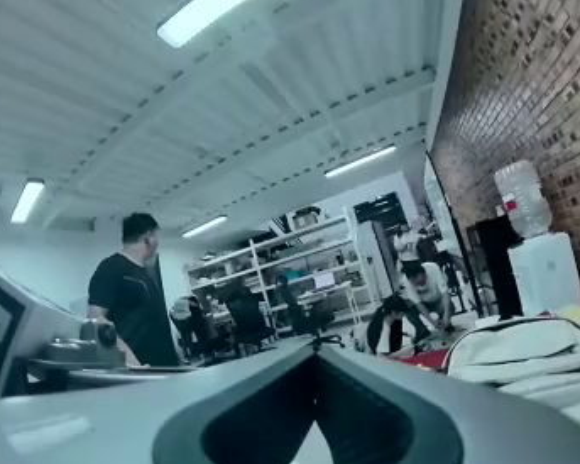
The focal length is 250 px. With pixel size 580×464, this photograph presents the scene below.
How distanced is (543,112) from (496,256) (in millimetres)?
1077

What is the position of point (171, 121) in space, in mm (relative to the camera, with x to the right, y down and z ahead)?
(-1283, -1166, 2496)

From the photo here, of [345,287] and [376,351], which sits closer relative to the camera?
[376,351]

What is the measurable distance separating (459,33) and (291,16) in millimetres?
1283

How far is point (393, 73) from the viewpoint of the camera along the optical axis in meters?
2.482

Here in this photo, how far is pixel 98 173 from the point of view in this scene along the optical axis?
2924mm

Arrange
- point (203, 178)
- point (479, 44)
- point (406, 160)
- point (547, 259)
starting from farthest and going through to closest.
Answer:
point (406, 160), point (203, 178), point (479, 44), point (547, 259)

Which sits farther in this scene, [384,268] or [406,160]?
[384,268]

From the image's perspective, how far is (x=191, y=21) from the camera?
1.103 m

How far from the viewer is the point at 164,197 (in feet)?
13.426

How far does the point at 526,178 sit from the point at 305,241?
3912 millimetres

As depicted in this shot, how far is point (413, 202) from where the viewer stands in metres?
4.497

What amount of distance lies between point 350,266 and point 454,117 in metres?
2.785

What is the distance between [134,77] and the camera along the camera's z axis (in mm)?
1782

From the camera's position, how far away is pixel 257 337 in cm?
356.6

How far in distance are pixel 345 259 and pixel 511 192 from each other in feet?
10.910

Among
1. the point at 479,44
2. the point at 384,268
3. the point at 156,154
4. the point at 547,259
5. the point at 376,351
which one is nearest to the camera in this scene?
the point at 547,259

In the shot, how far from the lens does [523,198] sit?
1064 millimetres

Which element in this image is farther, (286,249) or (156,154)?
(286,249)

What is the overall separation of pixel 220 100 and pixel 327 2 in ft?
4.677

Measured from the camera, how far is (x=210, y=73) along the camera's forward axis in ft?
5.777

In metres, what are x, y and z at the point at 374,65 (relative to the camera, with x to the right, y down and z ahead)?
(0.869, -1.784, 2.313)

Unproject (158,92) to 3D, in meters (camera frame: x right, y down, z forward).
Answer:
(-1.218, -1.242, 2.025)
